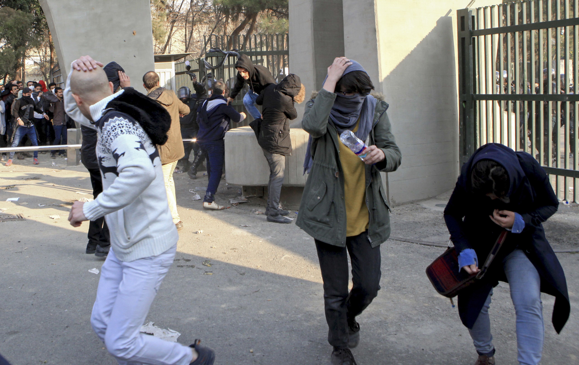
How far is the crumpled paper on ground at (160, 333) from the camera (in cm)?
347.1
